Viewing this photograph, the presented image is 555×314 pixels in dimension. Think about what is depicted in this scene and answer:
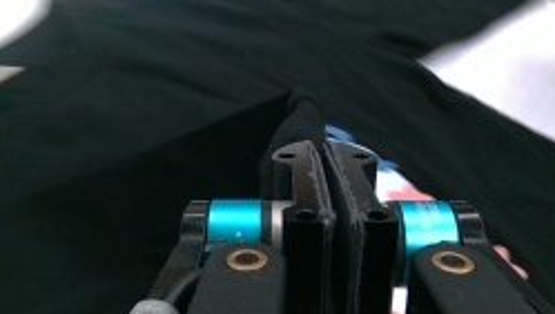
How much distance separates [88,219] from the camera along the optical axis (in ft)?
0.672

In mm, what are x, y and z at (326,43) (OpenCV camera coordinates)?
(32, -74, 315)

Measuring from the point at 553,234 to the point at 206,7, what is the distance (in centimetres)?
24.5

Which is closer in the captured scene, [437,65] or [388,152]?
[388,152]

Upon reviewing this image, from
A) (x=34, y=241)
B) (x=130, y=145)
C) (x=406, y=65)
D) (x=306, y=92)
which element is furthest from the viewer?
(x=406, y=65)

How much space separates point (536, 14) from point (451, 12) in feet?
0.290

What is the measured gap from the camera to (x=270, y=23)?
320mm

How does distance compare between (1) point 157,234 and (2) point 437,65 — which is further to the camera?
(2) point 437,65

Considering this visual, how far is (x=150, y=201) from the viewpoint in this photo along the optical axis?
0.210 metres

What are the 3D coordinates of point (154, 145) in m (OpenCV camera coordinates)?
(-0.060, -0.005, 0.236)

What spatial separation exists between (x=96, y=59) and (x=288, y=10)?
133 millimetres

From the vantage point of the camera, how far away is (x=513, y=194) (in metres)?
0.260

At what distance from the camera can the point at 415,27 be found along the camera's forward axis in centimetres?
35.0

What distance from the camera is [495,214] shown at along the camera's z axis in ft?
0.810

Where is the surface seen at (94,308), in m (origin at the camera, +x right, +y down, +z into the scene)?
(-0.068, 0.057, 0.179)

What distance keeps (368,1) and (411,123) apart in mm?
130

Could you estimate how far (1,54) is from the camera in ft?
0.847

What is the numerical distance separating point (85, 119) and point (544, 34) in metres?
0.353

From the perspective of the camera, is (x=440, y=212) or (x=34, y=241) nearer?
(x=440, y=212)

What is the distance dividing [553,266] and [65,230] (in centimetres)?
22.5

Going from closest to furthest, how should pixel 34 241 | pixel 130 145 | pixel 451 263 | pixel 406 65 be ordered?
pixel 451 263
pixel 34 241
pixel 130 145
pixel 406 65

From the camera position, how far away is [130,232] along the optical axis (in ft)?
0.666

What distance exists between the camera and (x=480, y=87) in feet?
1.064
